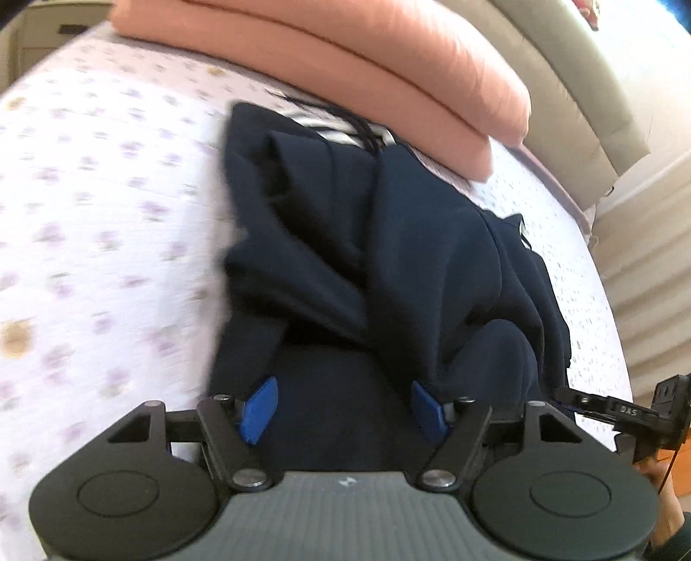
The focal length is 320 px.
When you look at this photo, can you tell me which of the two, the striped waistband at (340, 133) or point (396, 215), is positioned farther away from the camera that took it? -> The striped waistband at (340, 133) is further.
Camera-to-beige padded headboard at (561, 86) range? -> Approximately 694 millimetres.
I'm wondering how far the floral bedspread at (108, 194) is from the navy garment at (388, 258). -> The distance is about 204 millimetres.
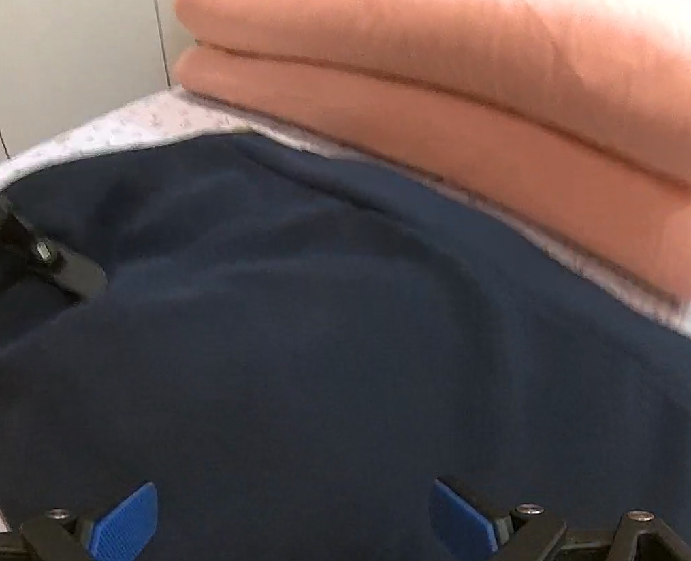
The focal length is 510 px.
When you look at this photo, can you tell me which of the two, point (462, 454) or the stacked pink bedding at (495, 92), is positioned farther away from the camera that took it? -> The stacked pink bedding at (495, 92) is further.
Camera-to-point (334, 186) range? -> Approximately 318 millimetres.
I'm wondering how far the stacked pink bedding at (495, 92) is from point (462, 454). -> The distance is about 284 millimetres.
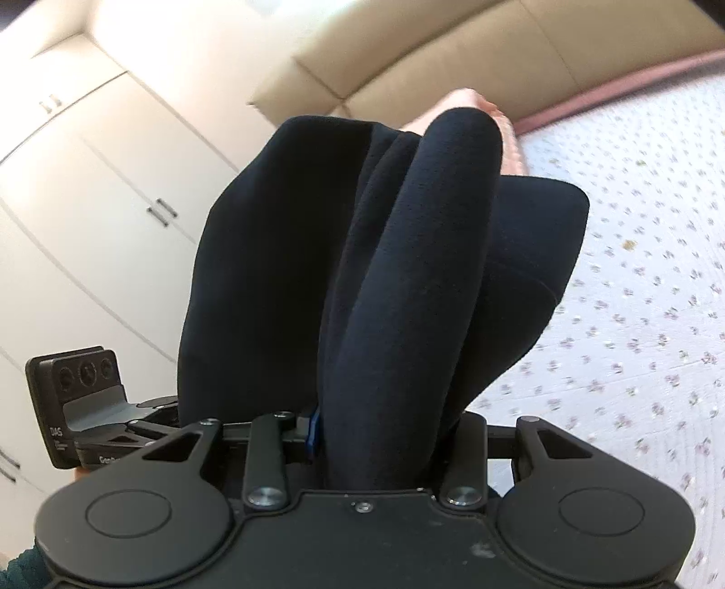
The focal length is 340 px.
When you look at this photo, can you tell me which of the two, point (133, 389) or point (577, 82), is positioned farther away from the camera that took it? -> Point (133, 389) is further.
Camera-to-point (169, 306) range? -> Approximately 1181 millimetres.
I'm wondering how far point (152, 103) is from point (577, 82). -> The distance is about 1779 millimetres.
